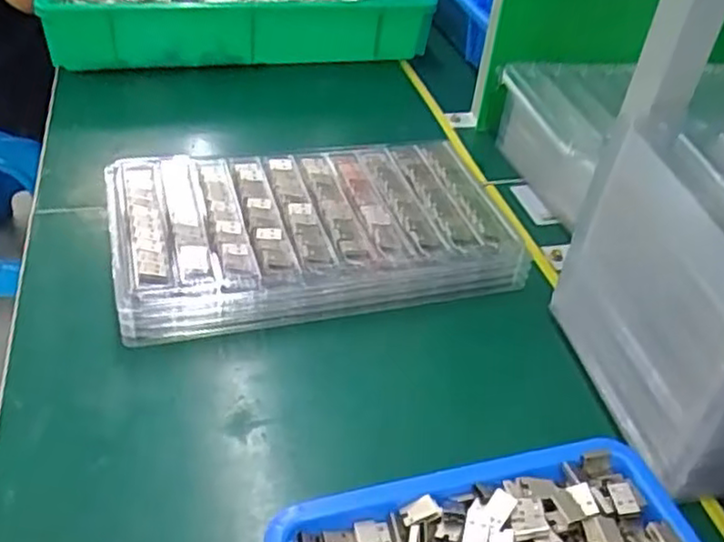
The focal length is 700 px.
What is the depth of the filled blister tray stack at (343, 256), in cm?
54.8
